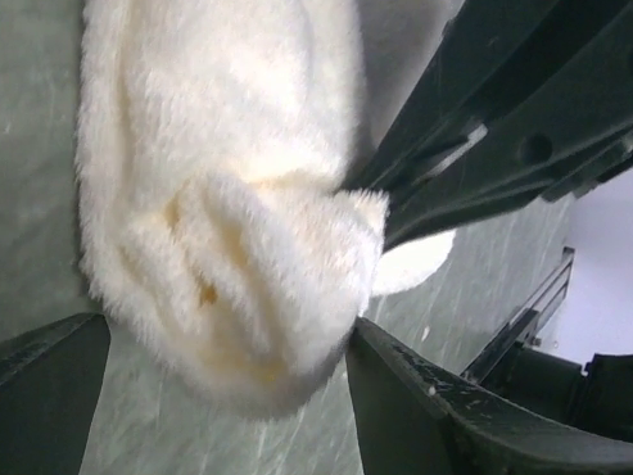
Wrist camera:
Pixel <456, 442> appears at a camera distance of 7.7 centimeters.
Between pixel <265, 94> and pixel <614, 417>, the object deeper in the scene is pixel <614, 417>.
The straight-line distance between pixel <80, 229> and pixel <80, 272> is 1.2 centimeters.
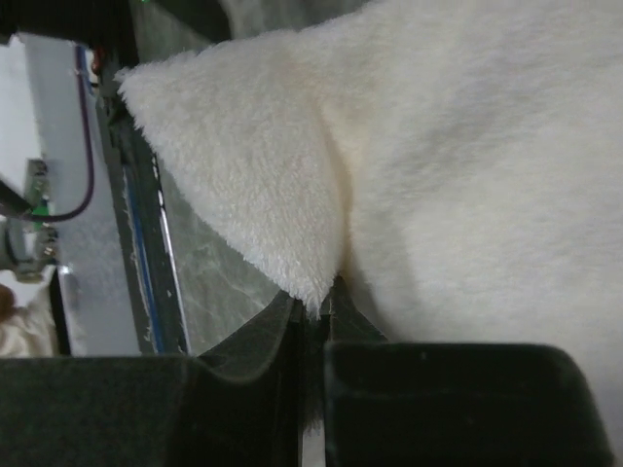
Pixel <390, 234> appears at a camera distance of 12.2 centimeters.
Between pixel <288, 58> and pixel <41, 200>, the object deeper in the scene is pixel <41, 200>.
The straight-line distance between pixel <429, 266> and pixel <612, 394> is 5.0 centimeters.
